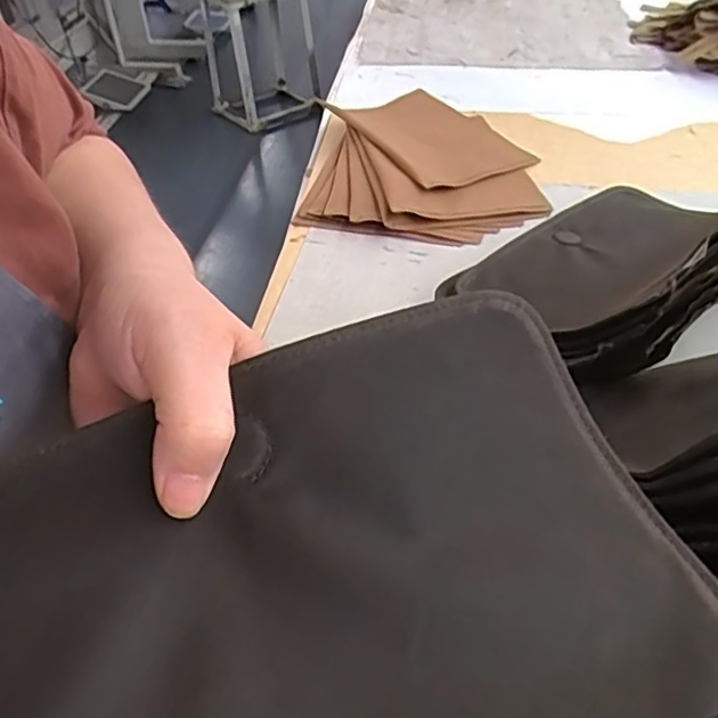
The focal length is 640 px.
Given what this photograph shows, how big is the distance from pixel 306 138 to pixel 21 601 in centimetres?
227.8

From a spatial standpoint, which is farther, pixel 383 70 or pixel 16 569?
pixel 383 70

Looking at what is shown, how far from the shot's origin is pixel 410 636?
0.573 feet

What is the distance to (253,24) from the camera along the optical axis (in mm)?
2475

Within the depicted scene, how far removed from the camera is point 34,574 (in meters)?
0.170

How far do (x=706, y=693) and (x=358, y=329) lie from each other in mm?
137

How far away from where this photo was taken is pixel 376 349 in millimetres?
206

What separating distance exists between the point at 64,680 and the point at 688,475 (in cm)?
21.2

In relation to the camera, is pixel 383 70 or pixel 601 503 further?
pixel 383 70

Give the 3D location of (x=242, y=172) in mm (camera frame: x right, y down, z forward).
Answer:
(-420, -669, 2313)

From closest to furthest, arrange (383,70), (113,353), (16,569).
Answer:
(16,569)
(113,353)
(383,70)

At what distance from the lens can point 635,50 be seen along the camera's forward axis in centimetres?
81.5

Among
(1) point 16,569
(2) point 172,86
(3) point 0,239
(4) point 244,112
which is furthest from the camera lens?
(2) point 172,86

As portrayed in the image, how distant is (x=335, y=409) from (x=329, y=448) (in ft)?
0.040

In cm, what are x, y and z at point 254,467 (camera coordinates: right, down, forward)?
(-3.1, 3.2, 19.1)

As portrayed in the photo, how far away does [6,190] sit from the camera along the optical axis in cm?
22.2

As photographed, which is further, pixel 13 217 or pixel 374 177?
pixel 374 177

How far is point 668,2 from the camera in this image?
1.014 m

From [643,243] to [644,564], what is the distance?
0.322 m

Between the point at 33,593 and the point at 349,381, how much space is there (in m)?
0.104

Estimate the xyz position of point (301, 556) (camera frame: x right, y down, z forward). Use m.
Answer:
(-0.016, 0.056, 0.183)

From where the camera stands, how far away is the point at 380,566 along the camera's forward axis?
0.183 m

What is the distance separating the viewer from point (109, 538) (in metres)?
0.178
